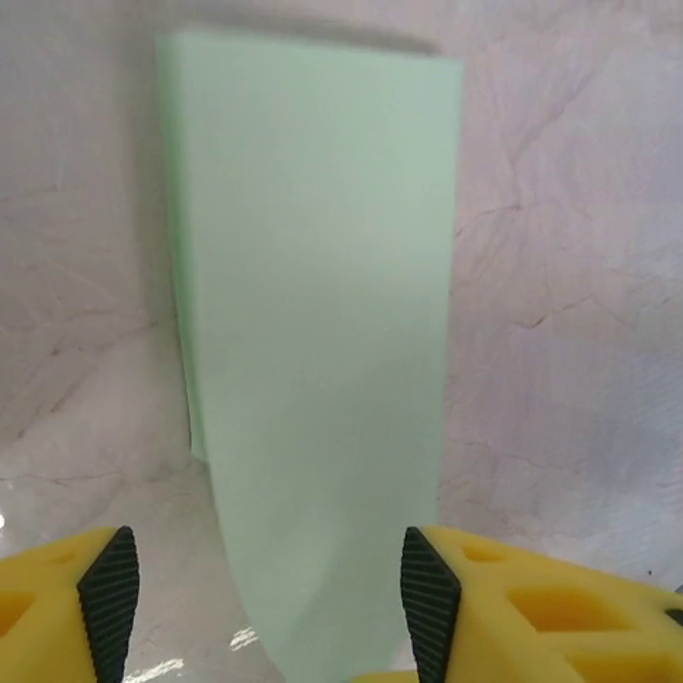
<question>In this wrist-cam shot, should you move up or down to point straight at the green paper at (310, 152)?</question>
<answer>up</answer>
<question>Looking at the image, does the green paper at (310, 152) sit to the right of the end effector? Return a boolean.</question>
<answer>True</answer>
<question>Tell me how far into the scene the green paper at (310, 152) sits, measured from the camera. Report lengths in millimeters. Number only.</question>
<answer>143</answer>
